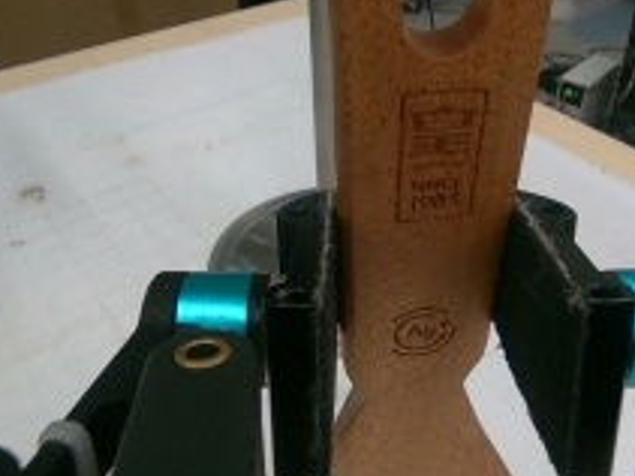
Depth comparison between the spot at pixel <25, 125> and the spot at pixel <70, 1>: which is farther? the spot at pixel <70, 1>
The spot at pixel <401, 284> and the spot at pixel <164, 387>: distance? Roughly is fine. roughly 4 centimeters
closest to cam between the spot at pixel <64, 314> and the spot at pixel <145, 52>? the spot at pixel <64, 314>
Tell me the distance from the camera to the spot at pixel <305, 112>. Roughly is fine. roughly 54 centimeters
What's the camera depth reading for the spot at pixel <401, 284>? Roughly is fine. roughly 9 centimeters
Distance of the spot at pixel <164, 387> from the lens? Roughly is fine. roughly 6 centimeters
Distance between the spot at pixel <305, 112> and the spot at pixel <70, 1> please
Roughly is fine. roughly 159 centimeters
